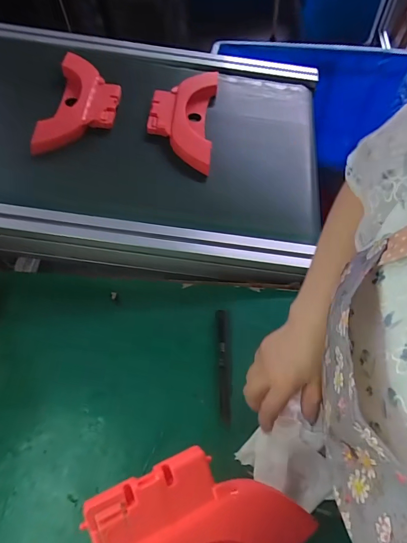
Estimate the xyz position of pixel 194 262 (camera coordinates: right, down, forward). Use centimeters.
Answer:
(-1.3, -1.3, 54.8)

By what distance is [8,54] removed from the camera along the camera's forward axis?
28.77 inches

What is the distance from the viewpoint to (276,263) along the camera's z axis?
0.533 metres

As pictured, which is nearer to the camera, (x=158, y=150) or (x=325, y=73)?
(x=158, y=150)

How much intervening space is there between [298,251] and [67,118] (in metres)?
0.442

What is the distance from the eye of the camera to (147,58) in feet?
2.410

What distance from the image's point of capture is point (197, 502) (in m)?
0.295

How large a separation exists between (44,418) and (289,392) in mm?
304

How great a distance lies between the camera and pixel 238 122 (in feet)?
2.272

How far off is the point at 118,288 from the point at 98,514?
0.323 m

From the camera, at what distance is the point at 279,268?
0.540m

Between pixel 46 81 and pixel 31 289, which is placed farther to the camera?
pixel 46 81

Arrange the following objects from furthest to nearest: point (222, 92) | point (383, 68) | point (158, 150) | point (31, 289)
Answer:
point (383, 68) → point (222, 92) → point (158, 150) → point (31, 289)

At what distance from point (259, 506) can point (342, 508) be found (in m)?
0.087

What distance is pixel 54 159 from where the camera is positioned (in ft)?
1.950

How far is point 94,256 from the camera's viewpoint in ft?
1.859

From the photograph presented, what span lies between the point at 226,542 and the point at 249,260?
0.333 meters

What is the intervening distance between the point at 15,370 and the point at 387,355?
449 millimetres

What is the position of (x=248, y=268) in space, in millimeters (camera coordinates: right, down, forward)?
(67, -4, 547)

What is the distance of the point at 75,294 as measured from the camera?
54.5cm

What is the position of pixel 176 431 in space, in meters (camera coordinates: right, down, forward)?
(-0.033, 0.197, 0.456)

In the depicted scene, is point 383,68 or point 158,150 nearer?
point 158,150

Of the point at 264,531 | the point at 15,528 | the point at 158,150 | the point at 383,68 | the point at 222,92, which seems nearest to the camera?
the point at 264,531
